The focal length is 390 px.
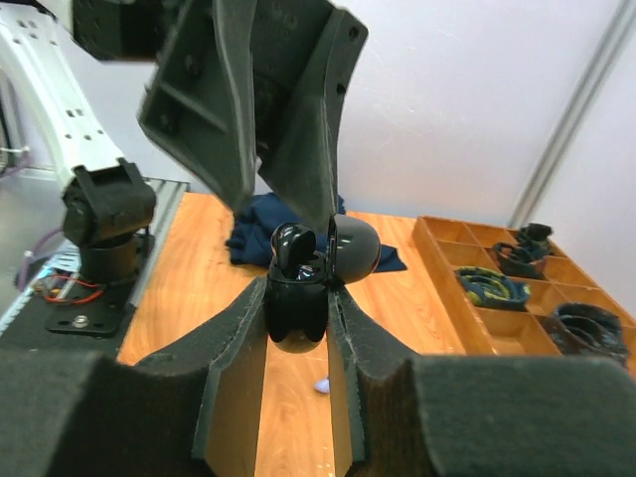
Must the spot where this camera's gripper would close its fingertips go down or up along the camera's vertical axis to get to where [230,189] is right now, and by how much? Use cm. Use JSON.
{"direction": "up", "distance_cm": 3.8}

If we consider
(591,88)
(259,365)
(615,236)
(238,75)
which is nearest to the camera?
(259,365)

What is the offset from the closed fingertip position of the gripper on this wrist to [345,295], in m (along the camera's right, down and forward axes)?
(0.016, 0.000, -0.024)

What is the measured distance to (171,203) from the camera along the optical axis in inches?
27.19

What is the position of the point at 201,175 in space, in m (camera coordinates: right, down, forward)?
(-0.047, -0.025, 0.161)

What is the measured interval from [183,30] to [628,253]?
74.5 cm

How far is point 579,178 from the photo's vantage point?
73.5cm

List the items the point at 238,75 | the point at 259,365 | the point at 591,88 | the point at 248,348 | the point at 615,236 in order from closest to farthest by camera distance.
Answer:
the point at 248,348 → the point at 259,365 → the point at 238,75 → the point at 615,236 → the point at 591,88

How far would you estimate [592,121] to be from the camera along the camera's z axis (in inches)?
28.36

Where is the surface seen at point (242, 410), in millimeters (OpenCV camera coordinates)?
(-17, 41, 90)

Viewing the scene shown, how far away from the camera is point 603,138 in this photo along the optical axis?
69.3 cm

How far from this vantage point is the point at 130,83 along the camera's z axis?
660mm

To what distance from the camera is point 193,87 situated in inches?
7.00

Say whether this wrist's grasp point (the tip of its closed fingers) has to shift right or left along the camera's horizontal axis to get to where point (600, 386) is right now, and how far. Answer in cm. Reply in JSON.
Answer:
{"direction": "right", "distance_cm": 3.1}

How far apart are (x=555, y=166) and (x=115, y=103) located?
0.863 meters

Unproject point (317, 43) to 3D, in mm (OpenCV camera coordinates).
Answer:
(1, -104, 208)

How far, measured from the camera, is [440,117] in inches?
29.29

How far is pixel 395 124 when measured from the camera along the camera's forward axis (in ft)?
2.428

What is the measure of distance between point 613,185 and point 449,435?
32.35 inches

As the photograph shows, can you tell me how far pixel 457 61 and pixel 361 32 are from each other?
57.5cm

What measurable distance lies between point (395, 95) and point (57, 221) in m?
0.603

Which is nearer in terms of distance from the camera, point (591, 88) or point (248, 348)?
point (248, 348)

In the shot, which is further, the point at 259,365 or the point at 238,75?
the point at 238,75

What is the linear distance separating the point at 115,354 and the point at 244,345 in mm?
378

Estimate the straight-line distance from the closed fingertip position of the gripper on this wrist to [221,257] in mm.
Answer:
452

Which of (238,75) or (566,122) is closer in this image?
(238,75)

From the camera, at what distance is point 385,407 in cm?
4.7
